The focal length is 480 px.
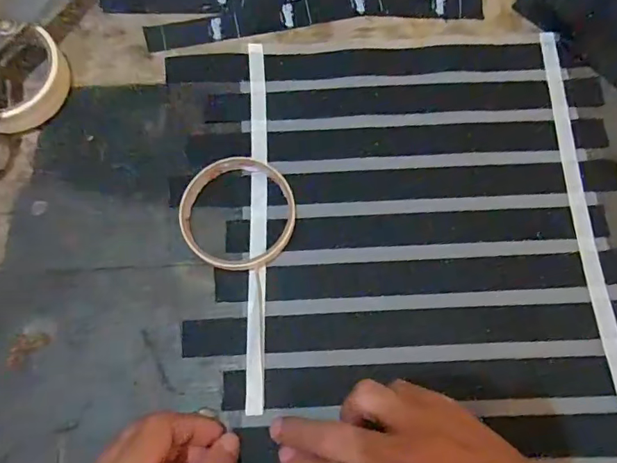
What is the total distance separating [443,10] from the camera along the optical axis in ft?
1.358

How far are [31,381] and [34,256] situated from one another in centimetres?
8.8

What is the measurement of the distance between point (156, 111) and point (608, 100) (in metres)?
0.361

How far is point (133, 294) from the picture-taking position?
0.341 metres

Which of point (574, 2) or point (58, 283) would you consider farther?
point (574, 2)

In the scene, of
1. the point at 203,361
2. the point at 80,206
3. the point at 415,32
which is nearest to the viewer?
the point at 203,361

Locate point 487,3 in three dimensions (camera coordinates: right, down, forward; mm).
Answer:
(154, -196, 413)

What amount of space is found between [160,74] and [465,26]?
0.260m

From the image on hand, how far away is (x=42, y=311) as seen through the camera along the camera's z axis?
0.341 metres

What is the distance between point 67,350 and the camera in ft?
1.084

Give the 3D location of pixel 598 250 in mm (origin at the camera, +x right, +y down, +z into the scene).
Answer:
(211, 14, 350)

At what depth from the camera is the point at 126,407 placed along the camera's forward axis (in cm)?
31.3

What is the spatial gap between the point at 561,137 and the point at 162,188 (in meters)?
0.313

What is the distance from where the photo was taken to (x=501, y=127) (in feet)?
1.296

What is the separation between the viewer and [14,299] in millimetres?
344

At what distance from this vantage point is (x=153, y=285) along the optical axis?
0.343 metres

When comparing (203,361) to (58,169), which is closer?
(203,361)

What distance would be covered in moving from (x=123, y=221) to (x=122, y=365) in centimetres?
10.4

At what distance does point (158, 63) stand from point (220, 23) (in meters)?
0.064

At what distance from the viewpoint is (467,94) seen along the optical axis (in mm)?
396

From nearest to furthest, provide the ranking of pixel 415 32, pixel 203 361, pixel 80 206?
pixel 203 361 → pixel 80 206 → pixel 415 32

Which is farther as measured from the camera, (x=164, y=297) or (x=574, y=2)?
(x=574, y=2)

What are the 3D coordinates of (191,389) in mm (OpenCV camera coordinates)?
(-78, 105, 319)
